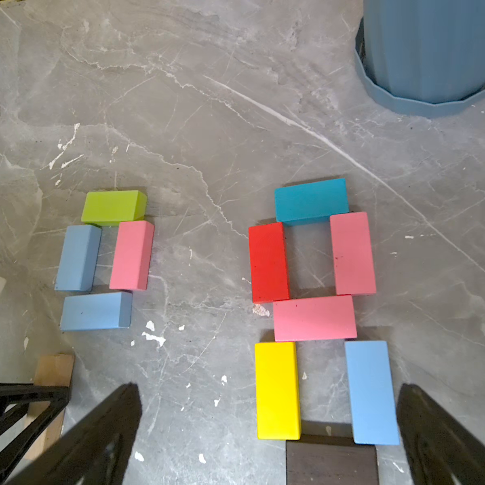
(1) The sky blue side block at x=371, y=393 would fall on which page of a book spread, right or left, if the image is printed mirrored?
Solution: Left
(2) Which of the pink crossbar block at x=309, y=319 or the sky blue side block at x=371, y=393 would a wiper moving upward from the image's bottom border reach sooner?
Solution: The sky blue side block
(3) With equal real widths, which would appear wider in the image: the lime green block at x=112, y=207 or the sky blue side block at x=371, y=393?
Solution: The sky blue side block
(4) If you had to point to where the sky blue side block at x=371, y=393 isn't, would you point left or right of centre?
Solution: Left
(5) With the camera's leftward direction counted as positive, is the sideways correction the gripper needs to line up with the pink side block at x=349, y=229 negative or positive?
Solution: Negative
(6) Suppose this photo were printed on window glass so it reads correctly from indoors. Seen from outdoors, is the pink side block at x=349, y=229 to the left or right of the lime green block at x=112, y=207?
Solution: Left
